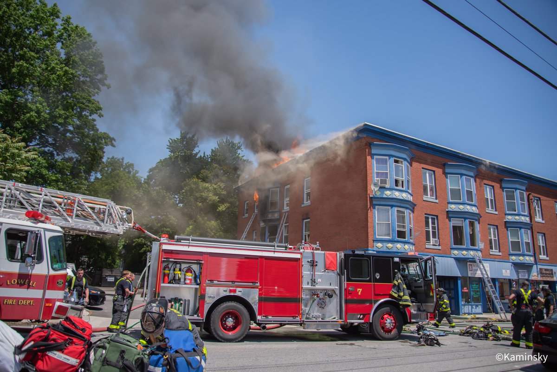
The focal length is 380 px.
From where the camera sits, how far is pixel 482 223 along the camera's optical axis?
24.3 metres

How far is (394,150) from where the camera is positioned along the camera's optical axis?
20688mm

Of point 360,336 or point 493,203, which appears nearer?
point 360,336

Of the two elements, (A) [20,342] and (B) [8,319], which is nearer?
(A) [20,342]

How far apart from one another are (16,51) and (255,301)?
1886 centimetres

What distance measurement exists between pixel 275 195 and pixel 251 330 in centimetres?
1526

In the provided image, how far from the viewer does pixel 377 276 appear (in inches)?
427

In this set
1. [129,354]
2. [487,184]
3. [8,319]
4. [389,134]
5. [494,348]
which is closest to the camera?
[129,354]

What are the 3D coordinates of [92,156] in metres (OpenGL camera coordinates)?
(-11.68, 1.85, -23.75)

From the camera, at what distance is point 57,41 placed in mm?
21328

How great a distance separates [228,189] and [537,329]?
28972mm

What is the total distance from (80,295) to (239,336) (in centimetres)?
569

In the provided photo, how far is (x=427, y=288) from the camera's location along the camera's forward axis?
11398 millimetres

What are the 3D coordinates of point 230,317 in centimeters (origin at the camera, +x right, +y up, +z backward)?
(-120, -328, -945)

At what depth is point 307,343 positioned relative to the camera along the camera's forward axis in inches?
382

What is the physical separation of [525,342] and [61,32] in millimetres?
25798

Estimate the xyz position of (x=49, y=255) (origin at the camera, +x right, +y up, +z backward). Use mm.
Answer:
(-4926, -1505, -8164)

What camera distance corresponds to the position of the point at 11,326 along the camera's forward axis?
7906 millimetres

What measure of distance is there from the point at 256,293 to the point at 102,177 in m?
28.8

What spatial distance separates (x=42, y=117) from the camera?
19531 mm

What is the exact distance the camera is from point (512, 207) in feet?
86.0

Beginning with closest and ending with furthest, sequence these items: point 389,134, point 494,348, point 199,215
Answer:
point 494,348 < point 389,134 < point 199,215
